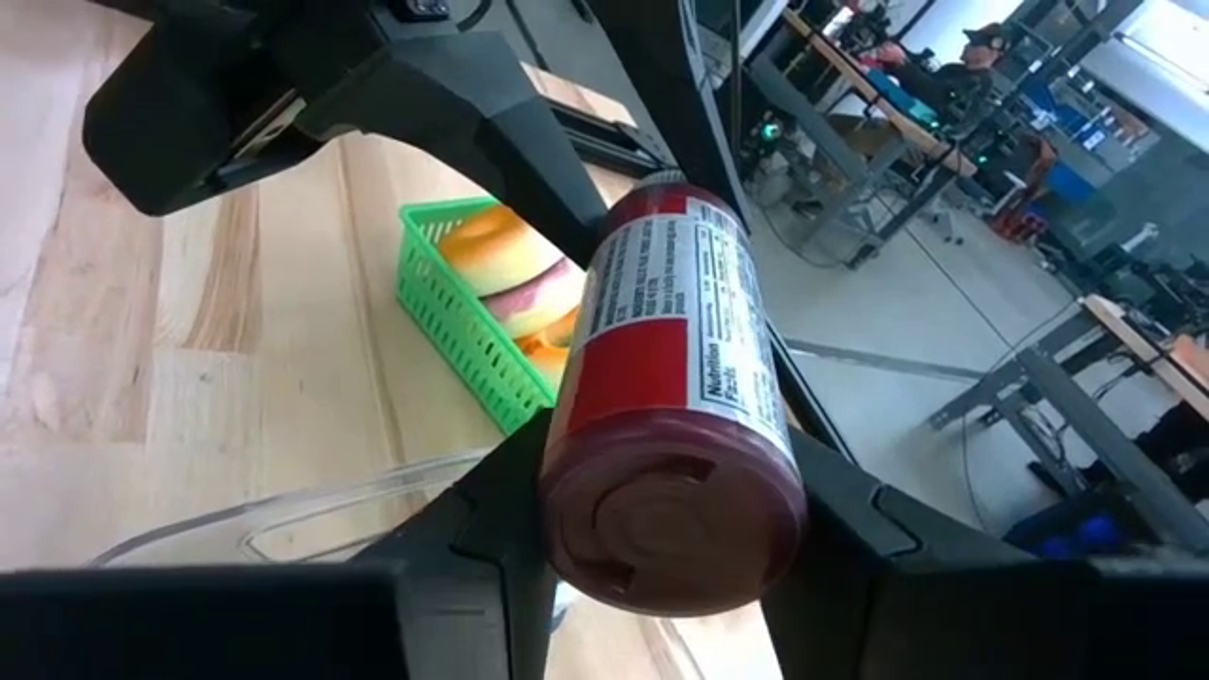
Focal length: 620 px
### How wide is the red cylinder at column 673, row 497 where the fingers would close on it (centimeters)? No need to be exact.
I'd put it at 3 centimetres.

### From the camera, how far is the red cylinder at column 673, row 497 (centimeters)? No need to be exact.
It's roughly 7 centimetres from the lens.

